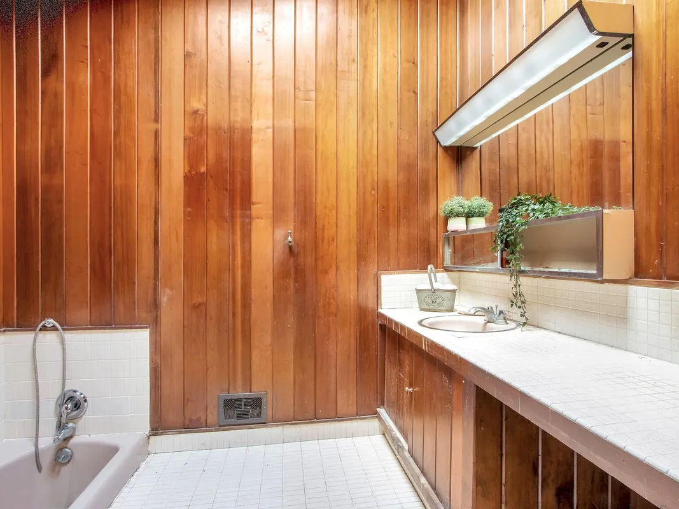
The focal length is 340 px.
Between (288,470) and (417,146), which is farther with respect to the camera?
(417,146)

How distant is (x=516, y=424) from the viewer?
1113 millimetres

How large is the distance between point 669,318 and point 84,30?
291 cm

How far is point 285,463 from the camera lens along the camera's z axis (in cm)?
185

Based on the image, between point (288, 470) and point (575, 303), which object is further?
point (288, 470)

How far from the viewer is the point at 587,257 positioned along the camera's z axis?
132 cm

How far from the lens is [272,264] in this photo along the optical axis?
2.05 m

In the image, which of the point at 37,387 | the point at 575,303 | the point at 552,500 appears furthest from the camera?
the point at 37,387

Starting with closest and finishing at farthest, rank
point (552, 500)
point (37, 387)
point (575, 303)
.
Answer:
point (552, 500) → point (575, 303) → point (37, 387)

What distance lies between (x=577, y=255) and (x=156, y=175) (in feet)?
6.92

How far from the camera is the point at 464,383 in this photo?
3.84 ft

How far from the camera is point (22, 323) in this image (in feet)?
5.95

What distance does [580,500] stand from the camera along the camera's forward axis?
1.09 meters

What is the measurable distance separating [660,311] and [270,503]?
1.69 metres

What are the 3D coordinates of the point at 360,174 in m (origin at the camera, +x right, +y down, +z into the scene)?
(0.13, -0.50, 2.15)

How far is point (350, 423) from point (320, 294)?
2.71 ft

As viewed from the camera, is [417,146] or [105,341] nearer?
[105,341]

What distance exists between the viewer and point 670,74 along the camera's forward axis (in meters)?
1.06

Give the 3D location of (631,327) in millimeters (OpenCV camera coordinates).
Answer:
(971, 245, 1161)

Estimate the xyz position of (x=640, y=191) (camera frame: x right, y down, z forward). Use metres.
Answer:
(0.98, -0.21, 1.14)

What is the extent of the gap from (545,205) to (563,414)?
3.18 feet

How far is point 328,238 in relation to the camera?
2.11 meters

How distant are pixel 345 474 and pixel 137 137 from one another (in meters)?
2.15
